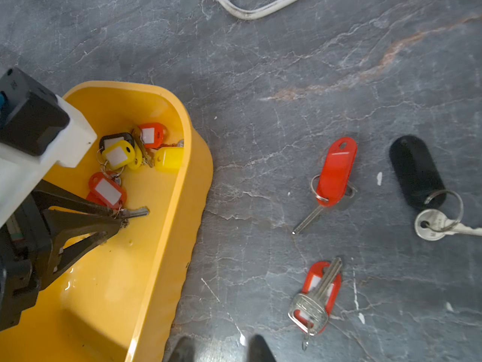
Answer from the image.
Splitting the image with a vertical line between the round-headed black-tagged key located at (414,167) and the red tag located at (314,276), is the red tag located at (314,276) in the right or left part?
left
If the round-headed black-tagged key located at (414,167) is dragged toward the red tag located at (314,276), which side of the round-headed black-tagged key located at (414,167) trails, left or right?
right
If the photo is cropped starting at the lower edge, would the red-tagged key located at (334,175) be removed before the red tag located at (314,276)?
no
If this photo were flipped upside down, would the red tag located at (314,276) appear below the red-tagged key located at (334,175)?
no
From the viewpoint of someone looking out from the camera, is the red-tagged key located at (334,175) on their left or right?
right
